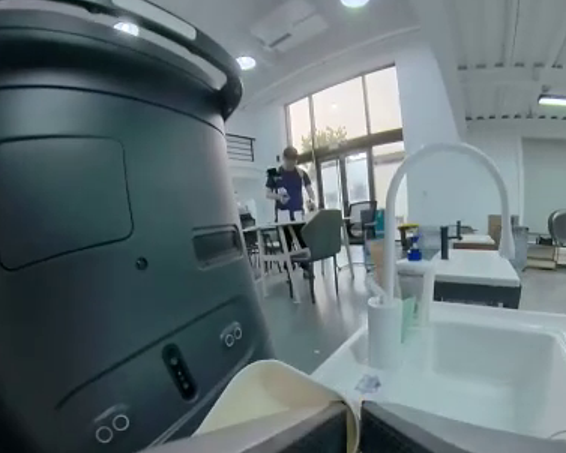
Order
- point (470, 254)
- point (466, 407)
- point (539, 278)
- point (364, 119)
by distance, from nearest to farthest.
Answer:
1. point (466, 407)
2. point (470, 254)
3. point (539, 278)
4. point (364, 119)

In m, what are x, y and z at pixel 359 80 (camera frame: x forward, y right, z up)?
(4.931, 1.548, 3.501)

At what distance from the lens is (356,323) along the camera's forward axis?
1.513 metres

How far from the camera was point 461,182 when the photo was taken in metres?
3.592

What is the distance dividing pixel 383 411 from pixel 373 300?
0.891ft

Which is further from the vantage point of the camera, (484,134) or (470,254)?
(484,134)

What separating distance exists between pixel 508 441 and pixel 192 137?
0.466 metres

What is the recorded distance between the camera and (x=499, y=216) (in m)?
3.097

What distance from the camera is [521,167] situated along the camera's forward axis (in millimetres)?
2783

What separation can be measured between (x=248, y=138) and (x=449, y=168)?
5.396 metres

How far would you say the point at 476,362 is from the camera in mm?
307

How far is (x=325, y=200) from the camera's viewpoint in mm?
5950

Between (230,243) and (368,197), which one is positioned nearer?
(230,243)

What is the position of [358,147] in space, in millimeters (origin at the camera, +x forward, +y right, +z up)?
(5156, 1644, 1894)

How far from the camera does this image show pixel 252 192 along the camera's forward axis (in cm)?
690.7

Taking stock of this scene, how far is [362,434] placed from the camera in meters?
0.069

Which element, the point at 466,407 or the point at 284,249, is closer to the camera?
the point at 466,407

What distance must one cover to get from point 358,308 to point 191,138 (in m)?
1.802

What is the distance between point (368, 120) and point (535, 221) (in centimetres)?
405.2

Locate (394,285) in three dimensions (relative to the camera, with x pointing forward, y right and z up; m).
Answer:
(0.315, 0.171, -0.088)

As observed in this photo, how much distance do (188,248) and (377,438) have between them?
33.8 cm

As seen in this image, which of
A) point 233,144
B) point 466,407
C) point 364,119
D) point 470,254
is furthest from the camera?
point 233,144

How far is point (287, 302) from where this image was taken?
86.71 inches
